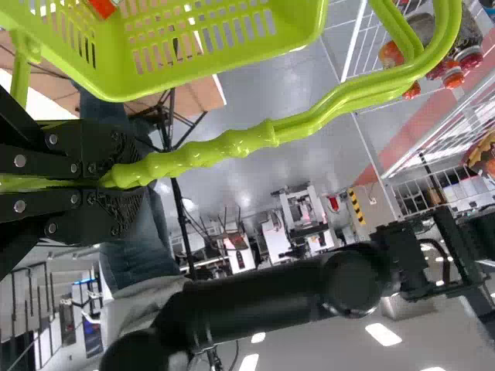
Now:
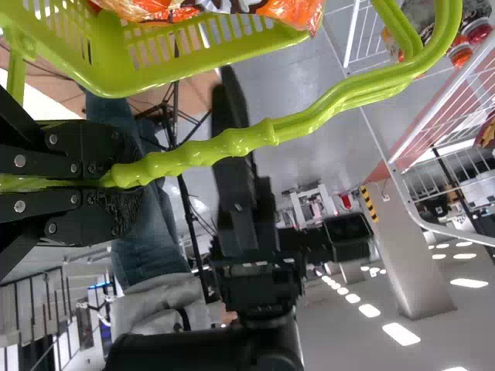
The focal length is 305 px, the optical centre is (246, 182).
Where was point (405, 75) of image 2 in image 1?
moved
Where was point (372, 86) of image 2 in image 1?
moved
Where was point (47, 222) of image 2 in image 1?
on the gripper
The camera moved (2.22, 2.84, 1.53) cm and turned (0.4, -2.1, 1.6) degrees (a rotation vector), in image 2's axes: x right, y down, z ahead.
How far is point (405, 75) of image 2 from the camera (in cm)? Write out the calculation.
Same point in image 1: it moved, so can't triangulate
Depth by eye ≈ 17.4 cm
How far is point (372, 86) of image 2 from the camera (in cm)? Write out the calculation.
Same point in image 1: it moved, so can't triangulate
Depth by eye ≈ 17.5 cm
